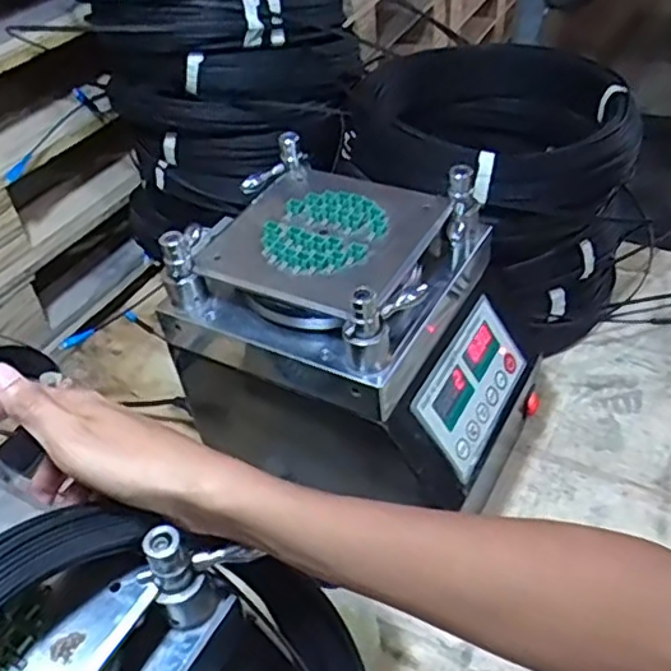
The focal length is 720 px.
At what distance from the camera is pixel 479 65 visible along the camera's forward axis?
885 mm

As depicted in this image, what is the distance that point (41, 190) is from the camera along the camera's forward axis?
108.2cm

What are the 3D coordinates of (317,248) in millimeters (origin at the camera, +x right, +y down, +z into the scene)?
(-15, -71, 582)

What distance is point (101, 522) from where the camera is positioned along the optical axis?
0.38 metres

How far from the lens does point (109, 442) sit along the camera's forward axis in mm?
372

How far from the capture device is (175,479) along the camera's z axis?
363 millimetres

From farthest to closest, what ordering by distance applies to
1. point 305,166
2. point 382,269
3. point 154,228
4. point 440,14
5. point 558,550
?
point 440,14, point 154,228, point 305,166, point 382,269, point 558,550

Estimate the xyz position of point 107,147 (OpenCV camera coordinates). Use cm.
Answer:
(-33.9, -28.0, 106.9)

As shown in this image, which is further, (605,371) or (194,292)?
(605,371)

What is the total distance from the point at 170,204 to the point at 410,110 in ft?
1.16

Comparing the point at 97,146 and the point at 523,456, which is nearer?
the point at 523,456

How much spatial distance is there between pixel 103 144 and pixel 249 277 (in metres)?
0.61

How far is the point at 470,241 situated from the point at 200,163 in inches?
15.03

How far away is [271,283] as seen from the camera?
22.18 inches

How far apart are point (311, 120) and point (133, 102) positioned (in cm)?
21.8

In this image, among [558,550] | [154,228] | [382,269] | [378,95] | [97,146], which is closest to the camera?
[558,550]

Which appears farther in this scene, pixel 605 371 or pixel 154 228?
pixel 154 228

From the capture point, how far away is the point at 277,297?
555 millimetres

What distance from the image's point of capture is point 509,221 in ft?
2.30

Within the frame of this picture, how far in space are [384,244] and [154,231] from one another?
469mm

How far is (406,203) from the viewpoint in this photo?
0.63 m

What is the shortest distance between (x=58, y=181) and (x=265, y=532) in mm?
886

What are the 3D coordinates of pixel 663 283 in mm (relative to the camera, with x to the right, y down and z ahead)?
(419, -66, 914)
